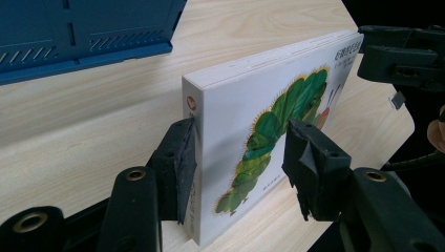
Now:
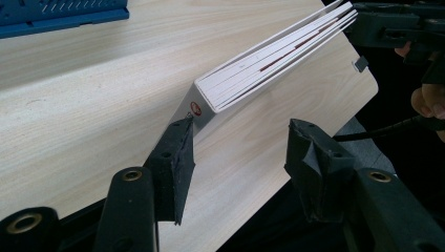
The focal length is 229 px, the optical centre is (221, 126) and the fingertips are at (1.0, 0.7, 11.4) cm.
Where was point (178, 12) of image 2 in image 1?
[220, 44]
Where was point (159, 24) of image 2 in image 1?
[200, 58]
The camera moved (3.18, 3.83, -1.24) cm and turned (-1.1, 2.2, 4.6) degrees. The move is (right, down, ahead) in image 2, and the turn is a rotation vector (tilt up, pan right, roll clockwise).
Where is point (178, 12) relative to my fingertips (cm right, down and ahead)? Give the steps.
Same point in image 1: (220, 44)
Lens distortion: small
Without the rotation = (220, 44) rotated by (1.1, -2.2, -4.6) degrees = (204, 40)
Parallax in y = 40 - 12 = 28 px
Pixels from centre = 40 - 126 = -86 px
Depth = (focal length * move down - pixels from centre * move ahead) / parallax = (229 * 3.83 - (-86) * (-1.24)) / 28 = (877.07 - 106.64) / 28 = 770.43 / 28 = 27.5 cm
Right of the camera = (x - centre x) * depth / focal length = (178 - 221) * 27.5 / 229 = -5.2 cm
Down from the camera = (y - centre y) * depth / focal length = (12 - 126) * 27.5 / 229 = -13.7 cm
From the fingertips = (right, down, depth) - fingertips = (-5.2, -13.7, 27.5) - (1.0, 0.7, 11.4) = (-6.2, -14.4, 16.1) cm
Between the fingers? no
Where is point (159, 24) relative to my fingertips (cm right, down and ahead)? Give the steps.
Same point in image 1: (200, 58)
Lens distortion: small
Without the rotation = (200, 58) rotated by (1.1, -2.2, -4.6) degrees = (185, 55)
Parallax in y = 55 - 24 = 31 px
Pixels from centre = 55 - 126 = -71 px
Depth = (focal length * move down - pixels from centre * move ahead) / parallax = (229 * 3.83 - (-71) * (-1.24)) / 31 = (877.07 - 88.04) / 31 = 789.03 / 31 = 25.5 cm
Right of the camera ~ -7.1 cm
Down from the camera ~ -11.4 cm
From the fingertips = (right, down, depth) - fingertips = (-7.1, -11.4, 25.5) - (1.0, 0.7, 11.4) = (-8.1, -12.1, 14.1) cm
Between the fingers? no
